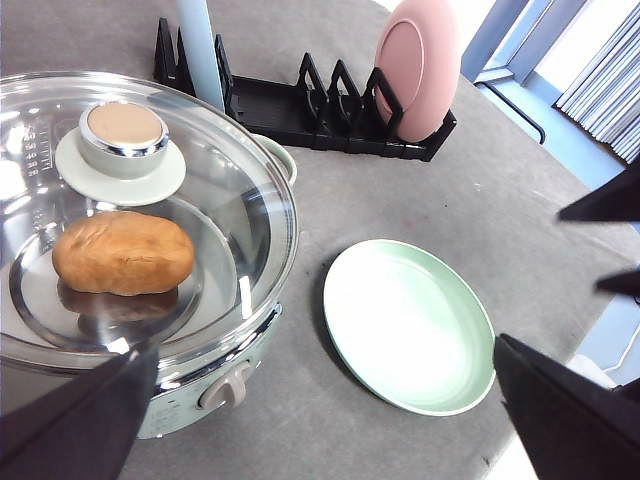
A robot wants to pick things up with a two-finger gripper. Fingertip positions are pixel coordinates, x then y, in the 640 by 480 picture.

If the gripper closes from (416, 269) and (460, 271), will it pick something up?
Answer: No

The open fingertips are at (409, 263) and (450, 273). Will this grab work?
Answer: No

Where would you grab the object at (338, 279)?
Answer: [[422, 282], [437, 255]]

